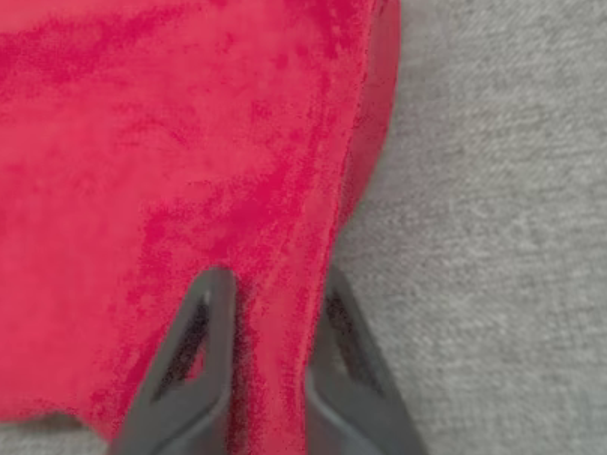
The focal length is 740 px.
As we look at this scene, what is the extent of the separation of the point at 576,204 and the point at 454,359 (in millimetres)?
26

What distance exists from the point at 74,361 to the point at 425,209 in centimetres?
5.3

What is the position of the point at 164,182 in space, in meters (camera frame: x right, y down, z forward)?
(-0.021, -0.007, 0.109)

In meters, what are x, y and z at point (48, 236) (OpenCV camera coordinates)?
(-0.039, 0.001, 0.111)

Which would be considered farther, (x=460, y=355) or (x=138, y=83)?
(x=138, y=83)

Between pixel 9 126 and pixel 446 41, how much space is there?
0.245 ft

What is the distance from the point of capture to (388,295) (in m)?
0.10

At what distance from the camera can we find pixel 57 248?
0.11m

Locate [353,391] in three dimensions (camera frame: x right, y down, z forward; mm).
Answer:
(5, 16, 77)

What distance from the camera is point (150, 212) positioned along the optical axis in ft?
0.35

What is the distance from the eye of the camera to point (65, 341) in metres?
0.10

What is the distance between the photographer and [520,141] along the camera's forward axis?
0.341ft

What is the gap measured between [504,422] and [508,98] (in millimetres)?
46

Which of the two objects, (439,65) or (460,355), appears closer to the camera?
(460,355)

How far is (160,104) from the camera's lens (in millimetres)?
116

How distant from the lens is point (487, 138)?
0.347 ft

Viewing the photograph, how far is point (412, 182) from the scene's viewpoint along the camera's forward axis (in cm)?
10.6

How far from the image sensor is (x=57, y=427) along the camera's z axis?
10.3cm

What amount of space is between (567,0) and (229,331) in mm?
73
